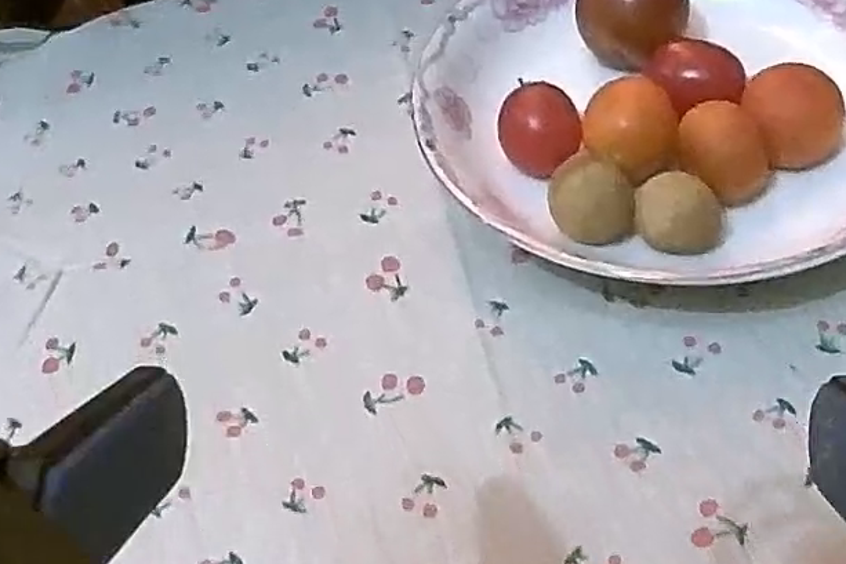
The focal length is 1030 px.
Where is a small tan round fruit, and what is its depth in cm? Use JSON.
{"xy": [675, 211], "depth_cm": 30.0}
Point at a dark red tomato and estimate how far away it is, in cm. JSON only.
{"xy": [537, 124], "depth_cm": 32.7}
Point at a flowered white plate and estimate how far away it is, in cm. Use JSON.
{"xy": [774, 0], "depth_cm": 38.5}
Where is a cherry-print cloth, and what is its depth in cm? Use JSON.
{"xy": [453, 454], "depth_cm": 27.3}
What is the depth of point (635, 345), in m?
0.294
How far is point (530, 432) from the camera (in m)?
0.276
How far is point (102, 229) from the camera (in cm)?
34.9
